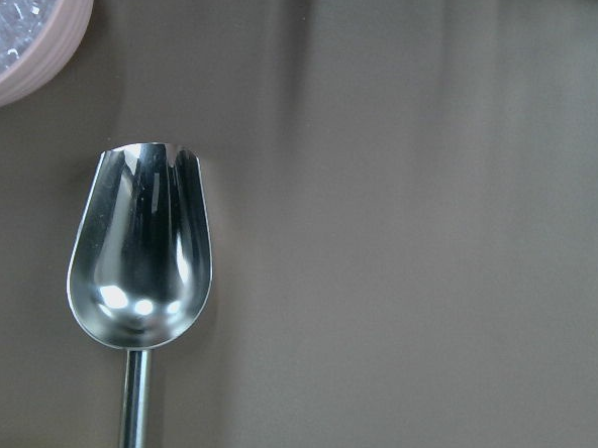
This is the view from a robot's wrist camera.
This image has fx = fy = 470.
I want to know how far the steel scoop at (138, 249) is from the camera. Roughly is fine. 13in or so.
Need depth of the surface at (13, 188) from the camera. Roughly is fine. 14in.
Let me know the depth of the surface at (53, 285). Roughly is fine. Approximately 14in.
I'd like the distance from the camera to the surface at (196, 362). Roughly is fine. 14in from the camera.
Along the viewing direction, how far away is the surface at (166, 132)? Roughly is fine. Somewhere near 14in.
